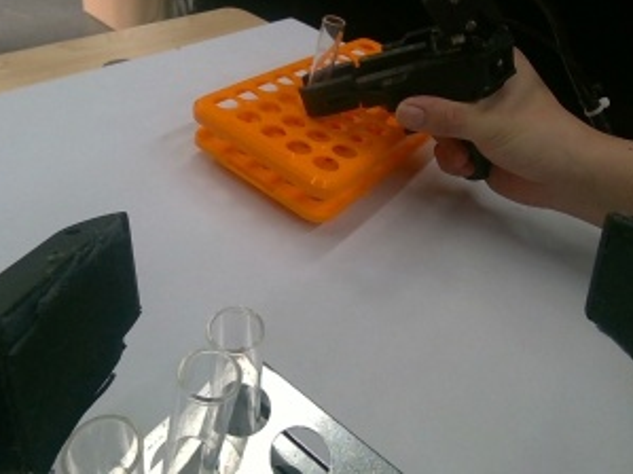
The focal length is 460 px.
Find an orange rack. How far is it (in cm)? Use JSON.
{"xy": [314, 161], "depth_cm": 30.1}
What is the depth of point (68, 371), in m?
0.069
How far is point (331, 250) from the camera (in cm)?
31.0
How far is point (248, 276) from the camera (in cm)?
28.0
